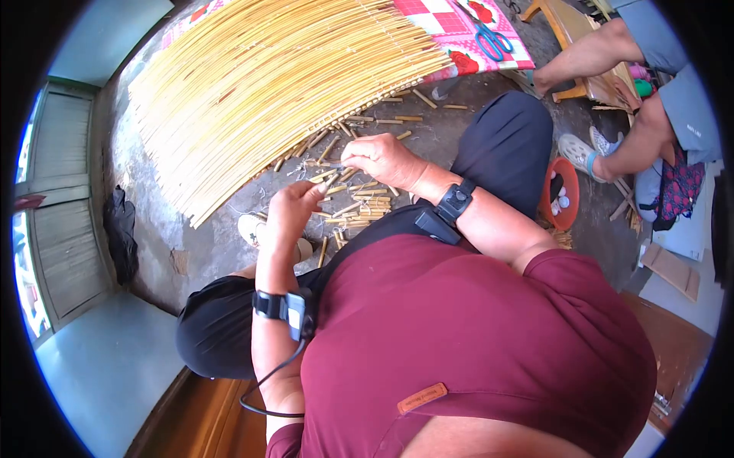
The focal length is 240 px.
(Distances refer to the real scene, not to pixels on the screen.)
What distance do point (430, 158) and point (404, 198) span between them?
15.2cm

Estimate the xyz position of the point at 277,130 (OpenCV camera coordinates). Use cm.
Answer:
(-14.3, -14.8, 31.0)

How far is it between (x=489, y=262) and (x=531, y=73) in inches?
33.56

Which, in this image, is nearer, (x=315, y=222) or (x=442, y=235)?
(x=442, y=235)

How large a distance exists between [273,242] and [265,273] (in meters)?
0.04

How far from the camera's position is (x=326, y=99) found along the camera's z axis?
31.0 centimetres

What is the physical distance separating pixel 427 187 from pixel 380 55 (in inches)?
9.13

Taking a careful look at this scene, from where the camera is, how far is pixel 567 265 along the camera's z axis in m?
0.18

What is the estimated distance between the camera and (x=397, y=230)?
1.208 ft

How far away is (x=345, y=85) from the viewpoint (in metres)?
0.31

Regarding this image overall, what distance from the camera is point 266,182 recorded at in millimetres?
643

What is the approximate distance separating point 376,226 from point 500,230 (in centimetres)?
20.3

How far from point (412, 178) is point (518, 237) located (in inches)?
6.87

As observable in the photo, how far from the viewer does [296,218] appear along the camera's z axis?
0.993 ft

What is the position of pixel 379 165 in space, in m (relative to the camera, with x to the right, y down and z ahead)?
(0.009, -0.088, 0.321)

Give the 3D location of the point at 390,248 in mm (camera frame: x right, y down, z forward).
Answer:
(25, 28, 330)

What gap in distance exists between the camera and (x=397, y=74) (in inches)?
12.10

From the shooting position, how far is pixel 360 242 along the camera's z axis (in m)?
0.38

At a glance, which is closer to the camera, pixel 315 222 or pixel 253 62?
pixel 253 62

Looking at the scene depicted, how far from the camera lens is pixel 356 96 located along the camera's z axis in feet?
1.02

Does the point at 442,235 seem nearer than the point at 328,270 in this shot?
Yes
